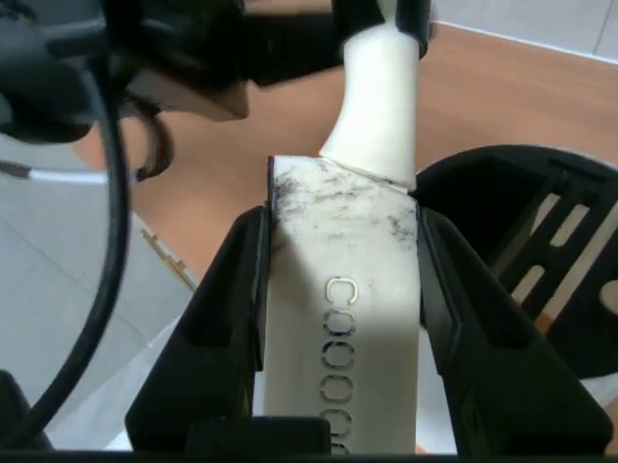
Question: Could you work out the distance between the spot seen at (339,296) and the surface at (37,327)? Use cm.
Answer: ~118.7 centimeters.

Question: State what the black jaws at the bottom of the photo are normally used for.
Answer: Gripping and holding objects

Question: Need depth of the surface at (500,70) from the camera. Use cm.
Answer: ~64.7 centimeters.

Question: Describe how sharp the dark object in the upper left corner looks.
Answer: It looks blurry and out of focus.

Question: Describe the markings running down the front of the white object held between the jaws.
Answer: It has a vertical row of rounded, ring-like outlines, the top one open at the bottom.

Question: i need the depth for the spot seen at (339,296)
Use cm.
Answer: ~11.8 centimeters.

